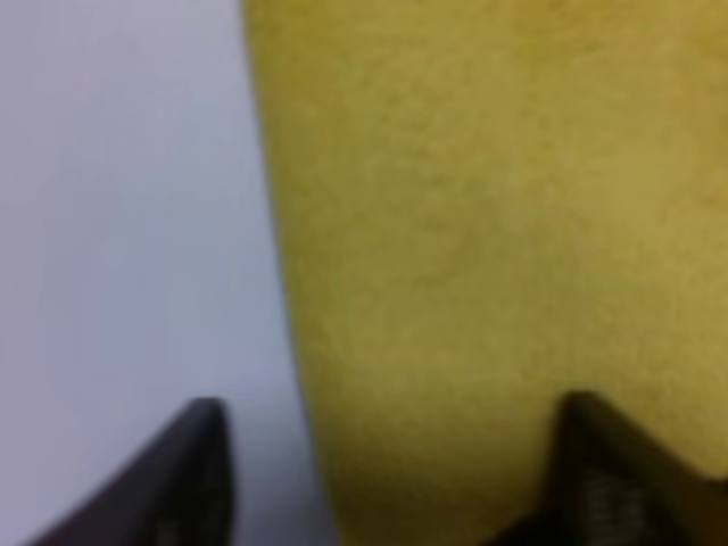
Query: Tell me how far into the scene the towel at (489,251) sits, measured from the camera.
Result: Maybe 10.2 centimeters.
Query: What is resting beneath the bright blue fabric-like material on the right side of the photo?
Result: The fabric-like material on the right is yellow rather than bright blue, and it appears to lie on a pale surface.
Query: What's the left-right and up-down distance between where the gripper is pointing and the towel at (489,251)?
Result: Jog 1.4 centimeters right and 3.9 centimeters up.
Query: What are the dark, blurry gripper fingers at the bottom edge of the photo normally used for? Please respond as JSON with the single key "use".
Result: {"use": "grasping and holding objects"}
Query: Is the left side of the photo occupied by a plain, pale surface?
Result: Yes, a plain, pale surface occupies the left side of the photo.
